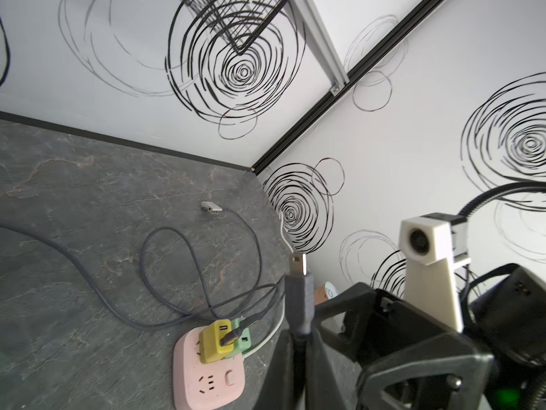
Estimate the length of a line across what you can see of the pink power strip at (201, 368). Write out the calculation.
Real size ≈ 10.1 cm
Opposite edges: (173, 368), (243, 368)
Size in the image = 243 − 173 = 70 px
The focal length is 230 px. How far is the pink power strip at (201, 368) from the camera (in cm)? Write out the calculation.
Depth = focal length × real size ÷ size in the image = 230 × 10.1 ÷ 70 = 33.2 cm
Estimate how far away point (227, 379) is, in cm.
32.7
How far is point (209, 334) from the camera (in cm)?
31.7
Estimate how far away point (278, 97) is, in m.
0.654
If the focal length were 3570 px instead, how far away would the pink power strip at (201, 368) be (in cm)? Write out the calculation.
Depth = focal length × real size ÷ size in the image = 3570 × 10.1 ÷ 70 = 515.1 cm
